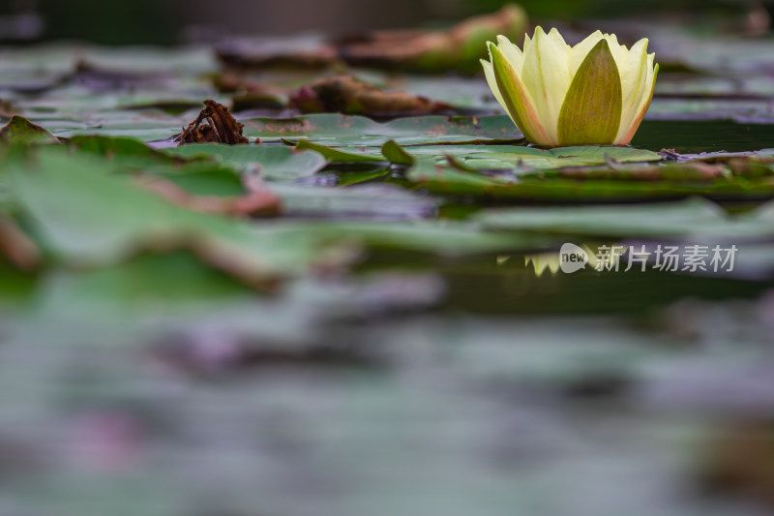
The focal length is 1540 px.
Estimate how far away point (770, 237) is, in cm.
61.4
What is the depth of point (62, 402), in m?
0.47
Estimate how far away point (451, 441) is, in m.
0.46
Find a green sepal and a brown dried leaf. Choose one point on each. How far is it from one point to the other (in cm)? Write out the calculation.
Green sepal: at (592, 101), depth: about 78.7 cm
Brown dried leaf: at (214, 127), depth: about 78.5 cm
Difference in the image plane: about 19.4 cm
Depth difference = 78.7 - 78.5 = 0.2 cm
Straight-line distance = sqrt(difference in the image plane^2 + depth difference^2) = sqrt(19.4^2 + 0.2^2) = 19.4 cm
